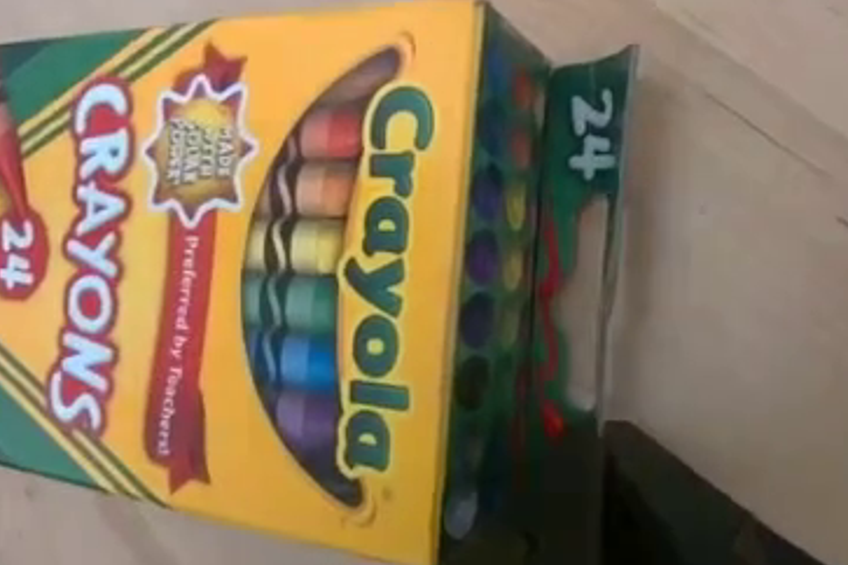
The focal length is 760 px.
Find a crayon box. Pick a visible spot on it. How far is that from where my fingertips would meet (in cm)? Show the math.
Where the fingertips would meet: at (612, 450), depth ≈ 10.9 cm
Crayon box: at (267, 183), depth ≈ 10.2 cm
Forward = object depth - fingertip depth = 10.2 - 10.9 = -0.7 cm
Right of the fingertips ≈ -4.7 cm
Down from the fingertips ≈ -3.7 cm
Straight-line distance = sqrt(forward^2 + right^2 + down^2) = sqrt((-0.7)^2 + (-4.7)^2 + (-3.7)^2) = 6.0 cm
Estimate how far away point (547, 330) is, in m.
0.108
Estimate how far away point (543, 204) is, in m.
0.107
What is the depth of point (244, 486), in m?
0.103
